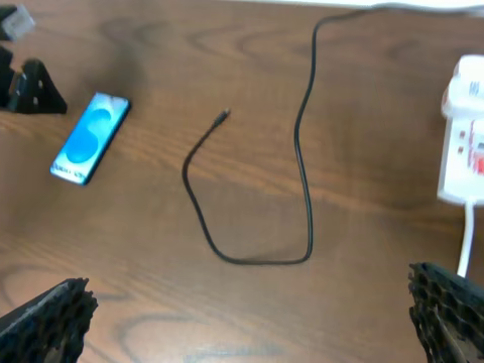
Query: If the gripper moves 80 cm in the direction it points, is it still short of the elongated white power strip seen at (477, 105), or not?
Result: Nope
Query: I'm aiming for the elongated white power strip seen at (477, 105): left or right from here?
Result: Right
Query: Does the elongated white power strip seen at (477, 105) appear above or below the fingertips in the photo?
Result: Above
